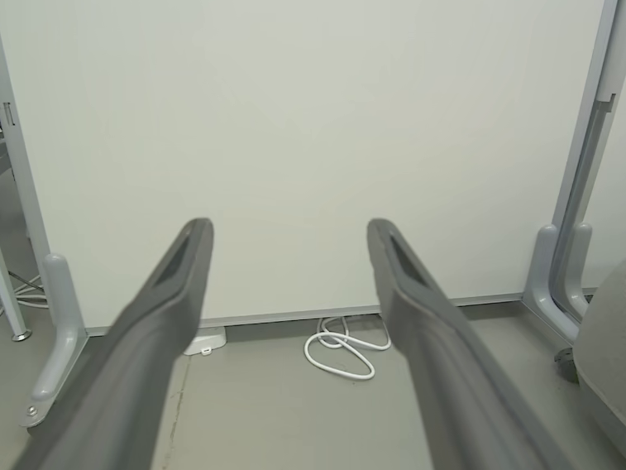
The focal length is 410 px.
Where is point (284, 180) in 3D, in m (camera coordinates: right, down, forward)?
(-0.049, -0.096, 0.709)

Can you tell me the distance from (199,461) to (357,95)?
0.633 m

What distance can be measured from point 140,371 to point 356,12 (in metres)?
0.652

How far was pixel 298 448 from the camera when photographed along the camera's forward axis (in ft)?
2.188

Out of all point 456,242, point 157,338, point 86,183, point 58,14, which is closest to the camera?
point 157,338

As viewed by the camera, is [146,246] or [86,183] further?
[146,246]

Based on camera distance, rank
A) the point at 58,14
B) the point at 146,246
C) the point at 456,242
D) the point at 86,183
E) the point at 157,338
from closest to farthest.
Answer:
the point at 157,338 → the point at 58,14 → the point at 86,183 → the point at 146,246 → the point at 456,242

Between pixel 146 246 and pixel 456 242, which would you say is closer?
pixel 146 246

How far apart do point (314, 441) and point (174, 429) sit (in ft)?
0.766

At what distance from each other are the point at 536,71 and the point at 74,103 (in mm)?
769

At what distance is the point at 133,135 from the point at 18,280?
0.733 meters

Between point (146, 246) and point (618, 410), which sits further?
point (146, 246)

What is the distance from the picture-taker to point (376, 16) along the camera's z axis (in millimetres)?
605

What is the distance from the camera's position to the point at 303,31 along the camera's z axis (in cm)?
60.1

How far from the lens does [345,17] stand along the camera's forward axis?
600 millimetres

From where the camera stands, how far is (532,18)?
0.638 meters

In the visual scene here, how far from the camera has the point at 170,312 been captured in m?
0.078

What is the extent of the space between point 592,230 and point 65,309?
3.486 feet

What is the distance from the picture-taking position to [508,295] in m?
0.908

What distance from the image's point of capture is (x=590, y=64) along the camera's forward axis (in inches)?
27.10

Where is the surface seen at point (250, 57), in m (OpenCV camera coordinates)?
(-0.097, -0.277, 0.608)

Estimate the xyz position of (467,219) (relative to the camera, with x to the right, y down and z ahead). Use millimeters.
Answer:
(304, -31, 800)

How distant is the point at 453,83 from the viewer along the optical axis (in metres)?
0.670
